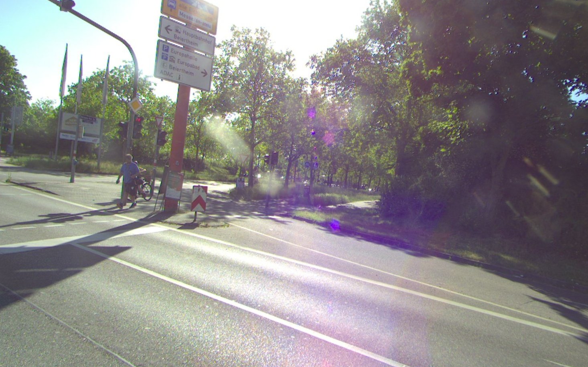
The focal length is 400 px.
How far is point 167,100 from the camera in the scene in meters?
78.5

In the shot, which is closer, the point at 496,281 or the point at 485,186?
the point at 496,281

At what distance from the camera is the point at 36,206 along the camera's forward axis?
11.5 m

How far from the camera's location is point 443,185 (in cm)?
1514

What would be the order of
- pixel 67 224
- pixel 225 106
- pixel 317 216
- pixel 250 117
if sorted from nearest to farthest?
pixel 67 224, pixel 317 216, pixel 225 106, pixel 250 117

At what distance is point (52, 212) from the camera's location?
35.1ft

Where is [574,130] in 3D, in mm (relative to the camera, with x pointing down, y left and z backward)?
(-1811, -9951, -13515)

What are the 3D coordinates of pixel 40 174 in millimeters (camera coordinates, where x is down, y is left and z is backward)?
(-517, 15600, -25340)

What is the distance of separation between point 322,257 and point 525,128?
24.5 ft

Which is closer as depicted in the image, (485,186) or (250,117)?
(485,186)

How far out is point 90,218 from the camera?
1039 centimetres

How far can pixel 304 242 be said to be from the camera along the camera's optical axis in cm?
1089

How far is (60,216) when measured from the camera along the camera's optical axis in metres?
10.1

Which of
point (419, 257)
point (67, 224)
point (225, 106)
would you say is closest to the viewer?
point (67, 224)

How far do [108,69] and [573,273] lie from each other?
37551mm

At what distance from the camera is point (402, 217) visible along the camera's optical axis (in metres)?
16.8

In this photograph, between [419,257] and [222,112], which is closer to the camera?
[419,257]

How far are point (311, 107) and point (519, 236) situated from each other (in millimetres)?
24036

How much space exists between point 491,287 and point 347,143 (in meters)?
23.2

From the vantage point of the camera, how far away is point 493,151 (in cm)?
1237

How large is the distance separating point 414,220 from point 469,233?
252 cm

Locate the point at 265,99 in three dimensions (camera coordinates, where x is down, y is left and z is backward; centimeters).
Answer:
(-749, 261, -3688)

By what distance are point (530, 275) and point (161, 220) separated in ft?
33.3
